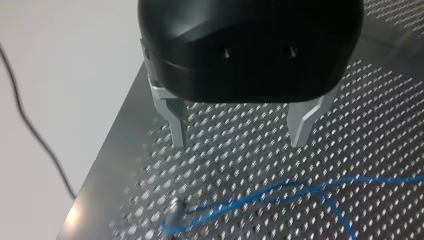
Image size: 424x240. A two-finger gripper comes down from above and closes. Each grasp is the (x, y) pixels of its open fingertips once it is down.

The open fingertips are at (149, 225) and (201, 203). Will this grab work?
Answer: Yes

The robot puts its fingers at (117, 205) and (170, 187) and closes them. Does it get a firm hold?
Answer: No

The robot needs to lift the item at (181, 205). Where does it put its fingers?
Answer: [[174, 236], [176, 195]]

